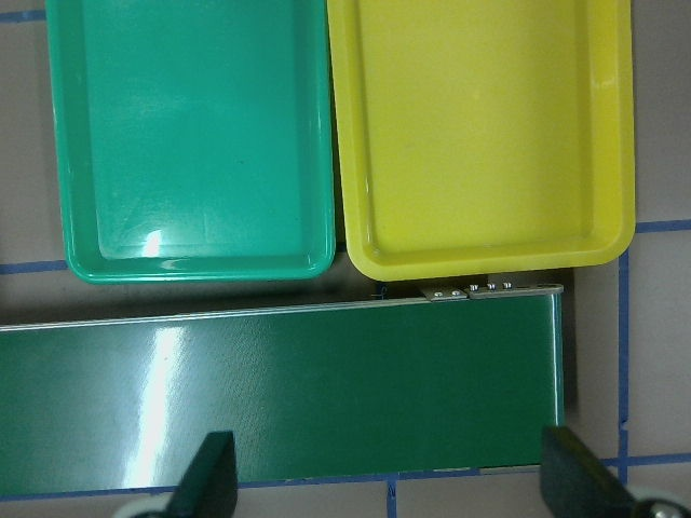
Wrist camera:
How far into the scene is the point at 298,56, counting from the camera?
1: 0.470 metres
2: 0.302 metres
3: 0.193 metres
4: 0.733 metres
1: 0.470 metres
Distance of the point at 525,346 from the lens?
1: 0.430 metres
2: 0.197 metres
1: 0.430 metres
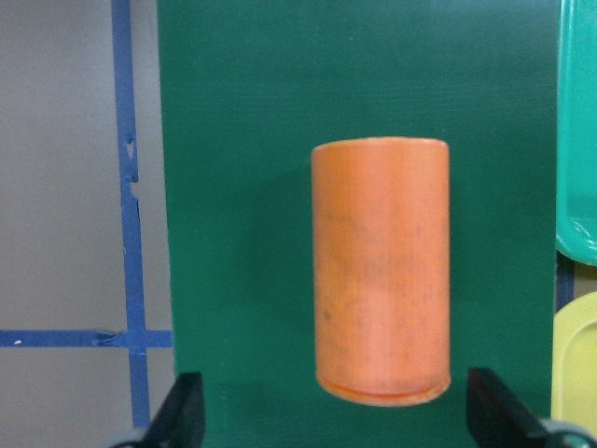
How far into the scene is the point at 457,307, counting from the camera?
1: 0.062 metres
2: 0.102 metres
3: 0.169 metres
3: 0.169 metres
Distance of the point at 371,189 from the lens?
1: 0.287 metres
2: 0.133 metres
2: 0.133 metres
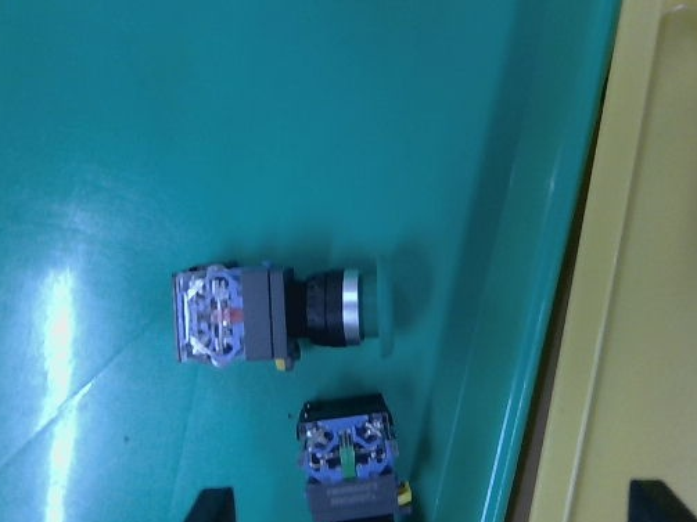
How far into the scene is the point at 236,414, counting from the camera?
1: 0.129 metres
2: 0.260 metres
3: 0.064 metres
2: 0.260 metres
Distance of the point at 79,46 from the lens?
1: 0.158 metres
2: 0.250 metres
2: 0.250 metres
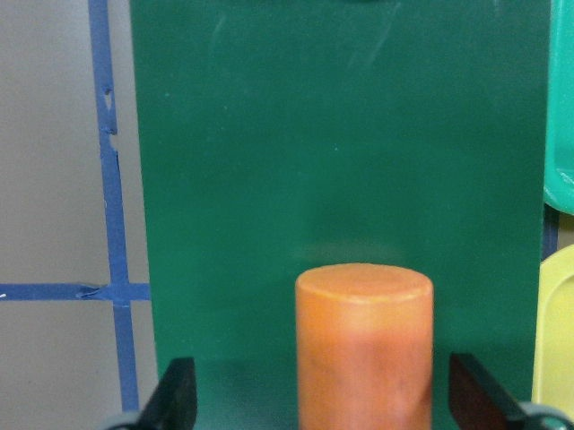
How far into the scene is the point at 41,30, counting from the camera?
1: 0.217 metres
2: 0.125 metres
1: 0.217 metres
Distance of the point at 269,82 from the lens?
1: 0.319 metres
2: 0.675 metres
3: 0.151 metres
3: 0.151 metres
